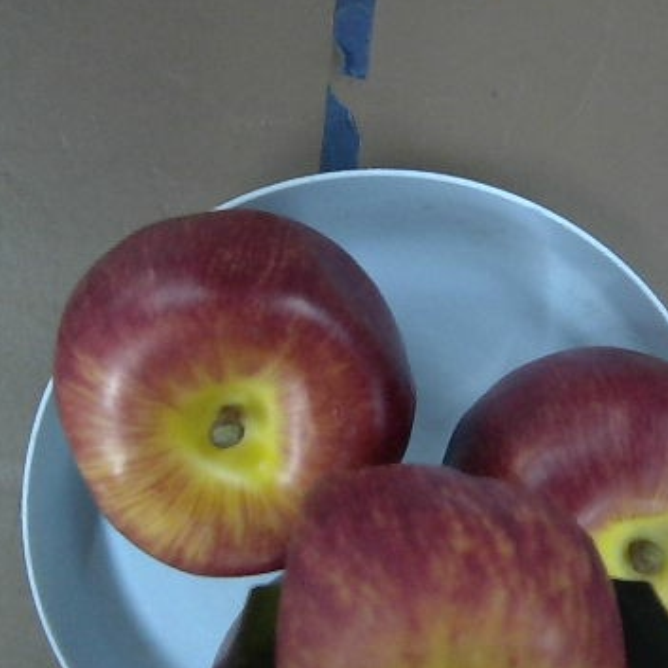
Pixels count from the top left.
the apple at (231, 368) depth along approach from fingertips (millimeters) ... 13
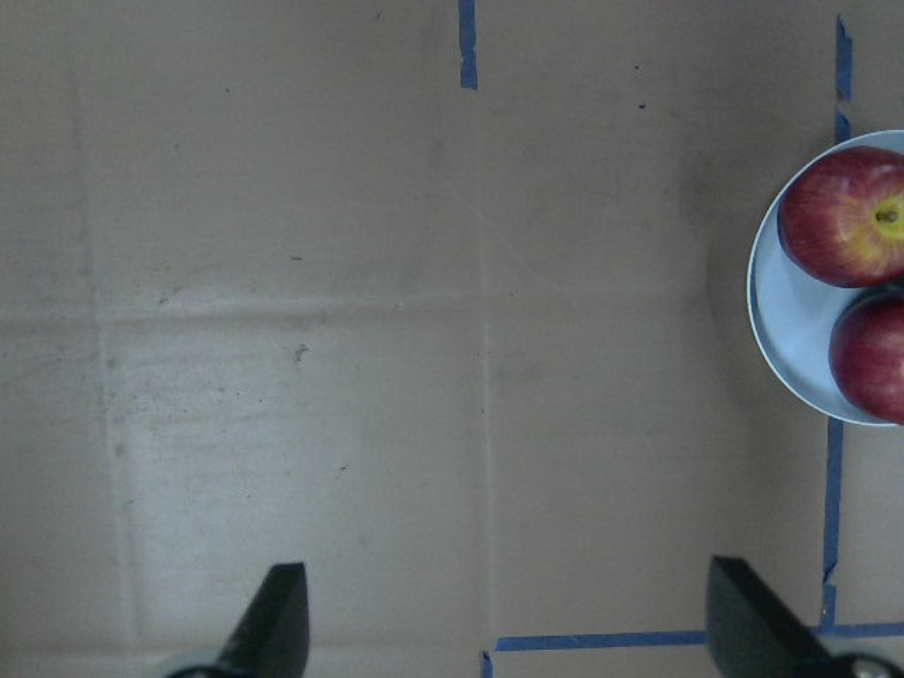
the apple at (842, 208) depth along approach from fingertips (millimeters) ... 203
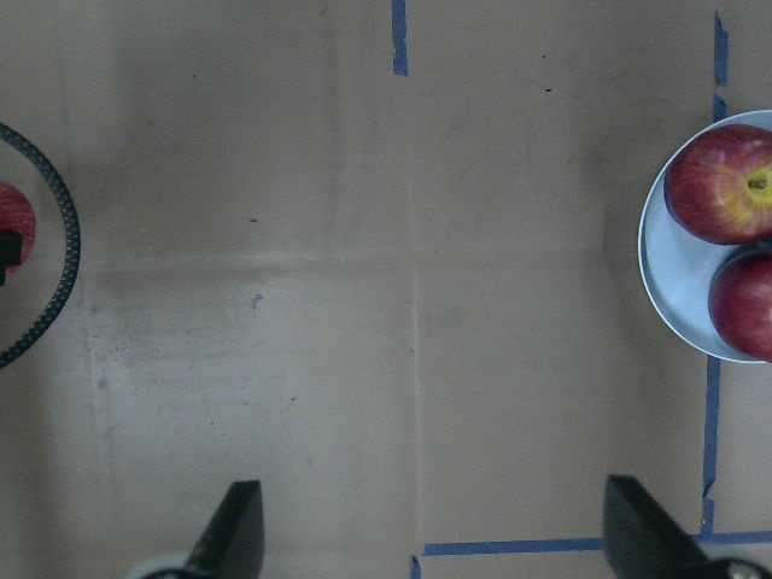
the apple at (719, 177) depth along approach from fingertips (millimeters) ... 203
